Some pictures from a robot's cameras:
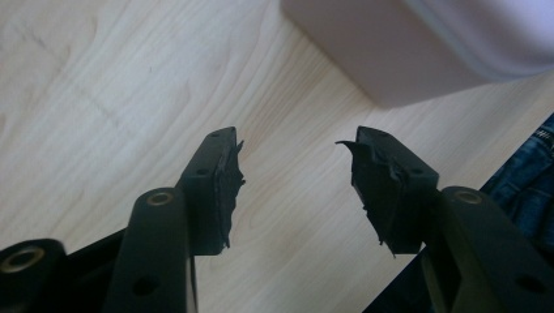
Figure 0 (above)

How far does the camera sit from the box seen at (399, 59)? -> 167 mm
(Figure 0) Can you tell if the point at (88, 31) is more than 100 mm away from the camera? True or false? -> True
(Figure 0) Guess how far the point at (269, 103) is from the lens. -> 249 mm
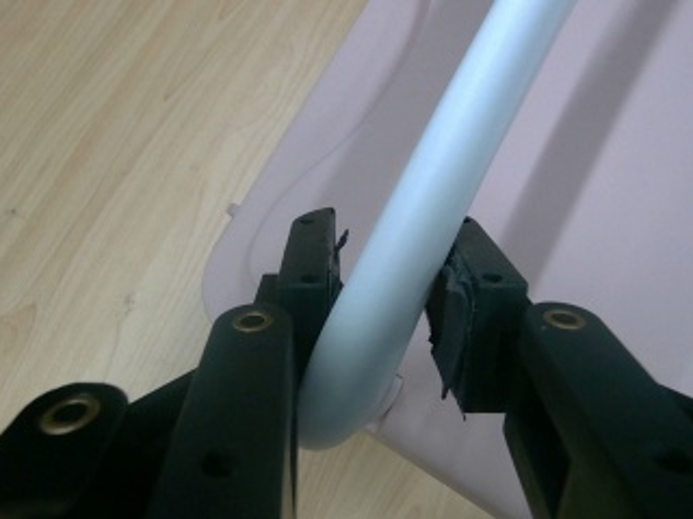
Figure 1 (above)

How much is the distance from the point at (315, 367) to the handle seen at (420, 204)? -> 37 mm
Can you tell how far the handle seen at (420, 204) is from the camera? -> 92 mm
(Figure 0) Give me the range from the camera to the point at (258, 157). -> 251 mm
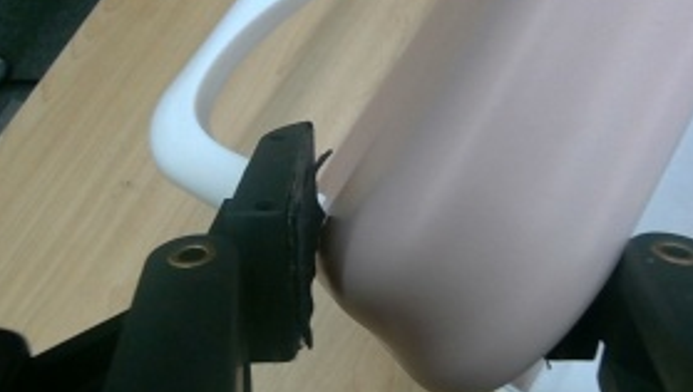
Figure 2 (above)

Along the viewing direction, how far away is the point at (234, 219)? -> 85 mm
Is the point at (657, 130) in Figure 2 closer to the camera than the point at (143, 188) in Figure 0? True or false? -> True
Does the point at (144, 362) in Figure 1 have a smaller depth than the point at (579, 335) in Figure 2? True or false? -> False
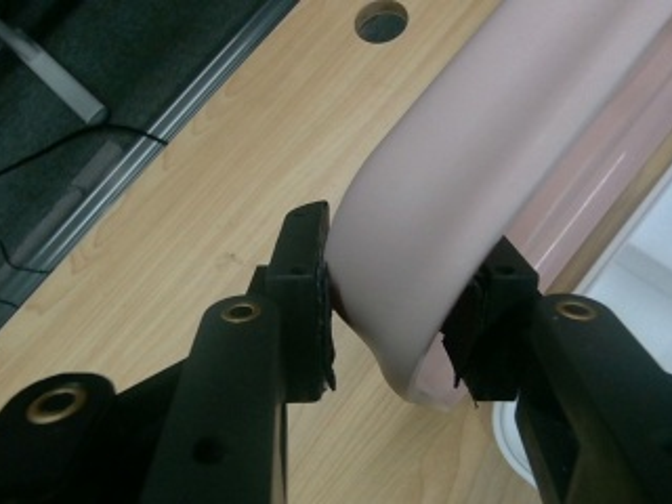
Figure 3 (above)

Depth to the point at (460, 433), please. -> 304 mm
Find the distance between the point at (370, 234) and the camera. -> 86 mm
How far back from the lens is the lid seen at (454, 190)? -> 79 mm
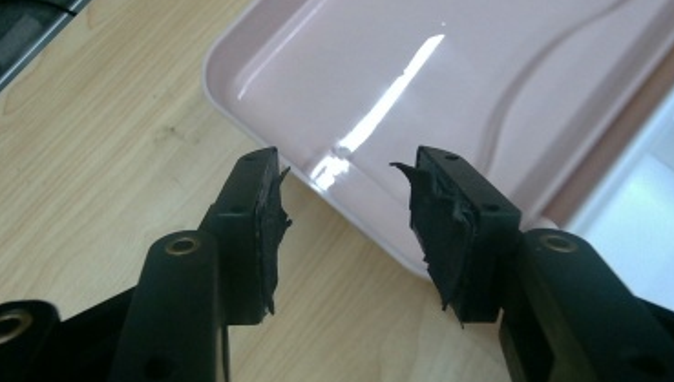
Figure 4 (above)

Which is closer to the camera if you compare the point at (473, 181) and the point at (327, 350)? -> The point at (473, 181)
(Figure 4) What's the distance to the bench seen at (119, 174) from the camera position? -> 286 mm
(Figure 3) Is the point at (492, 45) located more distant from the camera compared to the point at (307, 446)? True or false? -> False
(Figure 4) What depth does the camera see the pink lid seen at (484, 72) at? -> 290 mm
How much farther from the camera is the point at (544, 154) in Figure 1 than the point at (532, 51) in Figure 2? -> 122 mm
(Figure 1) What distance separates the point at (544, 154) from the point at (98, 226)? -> 294 mm
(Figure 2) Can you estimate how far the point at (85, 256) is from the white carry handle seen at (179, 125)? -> 258 mm
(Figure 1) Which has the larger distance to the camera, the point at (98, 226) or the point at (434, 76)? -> The point at (98, 226)
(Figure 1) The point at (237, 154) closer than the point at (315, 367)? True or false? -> False
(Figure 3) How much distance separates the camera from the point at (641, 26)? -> 74 mm
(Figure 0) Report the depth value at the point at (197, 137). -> 248 mm
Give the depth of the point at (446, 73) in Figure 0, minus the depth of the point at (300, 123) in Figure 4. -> -139 mm
